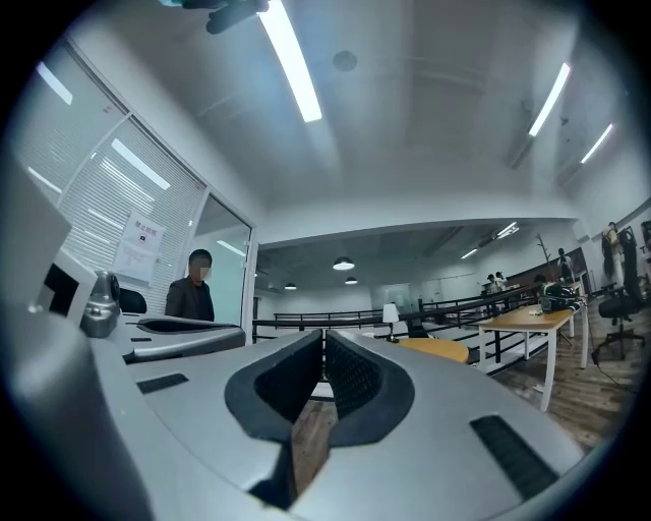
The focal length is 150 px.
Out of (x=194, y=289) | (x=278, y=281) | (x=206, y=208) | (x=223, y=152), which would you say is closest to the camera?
(x=194, y=289)

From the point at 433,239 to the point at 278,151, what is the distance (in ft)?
19.407

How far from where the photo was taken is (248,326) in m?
1.808

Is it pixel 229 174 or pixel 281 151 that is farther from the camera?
pixel 281 151

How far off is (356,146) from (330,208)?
1.302m

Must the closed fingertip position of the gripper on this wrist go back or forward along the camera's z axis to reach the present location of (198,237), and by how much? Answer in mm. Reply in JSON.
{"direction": "forward", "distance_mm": 1244}

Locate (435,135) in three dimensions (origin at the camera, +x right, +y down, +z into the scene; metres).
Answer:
(1.989, -2.215, 1.995)

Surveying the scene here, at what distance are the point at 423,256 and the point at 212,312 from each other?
7.338m

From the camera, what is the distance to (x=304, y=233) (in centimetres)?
223.4

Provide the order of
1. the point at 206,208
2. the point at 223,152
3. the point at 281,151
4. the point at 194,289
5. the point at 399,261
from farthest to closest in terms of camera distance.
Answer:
the point at 399,261, the point at 281,151, the point at 223,152, the point at 206,208, the point at 194,289

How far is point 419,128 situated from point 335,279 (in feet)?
19.438

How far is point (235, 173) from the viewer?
1.895 meters

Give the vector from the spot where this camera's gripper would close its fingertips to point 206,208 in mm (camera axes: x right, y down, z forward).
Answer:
(-1326, -610, 1323)

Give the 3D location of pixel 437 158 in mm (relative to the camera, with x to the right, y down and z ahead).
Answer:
(2080, -1856, 2196)

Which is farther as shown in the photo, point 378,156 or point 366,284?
point 366,284

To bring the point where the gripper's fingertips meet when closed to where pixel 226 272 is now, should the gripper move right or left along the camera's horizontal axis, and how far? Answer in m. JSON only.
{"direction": "left", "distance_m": 1.267}

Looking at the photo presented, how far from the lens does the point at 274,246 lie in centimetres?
243.0

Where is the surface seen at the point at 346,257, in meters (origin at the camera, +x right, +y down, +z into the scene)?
(0.484, 0.002, 3.661)

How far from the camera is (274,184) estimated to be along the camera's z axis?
2.797 m

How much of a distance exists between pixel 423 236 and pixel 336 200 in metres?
4.346

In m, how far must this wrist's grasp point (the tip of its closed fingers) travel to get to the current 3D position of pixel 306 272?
7.071

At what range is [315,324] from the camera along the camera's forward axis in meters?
1.837

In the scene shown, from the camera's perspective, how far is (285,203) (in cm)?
256.6

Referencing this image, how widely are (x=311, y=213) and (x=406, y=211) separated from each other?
1.414 meters

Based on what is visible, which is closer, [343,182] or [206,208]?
[206,208]

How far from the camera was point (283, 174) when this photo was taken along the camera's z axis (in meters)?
2.786

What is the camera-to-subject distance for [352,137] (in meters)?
2.213
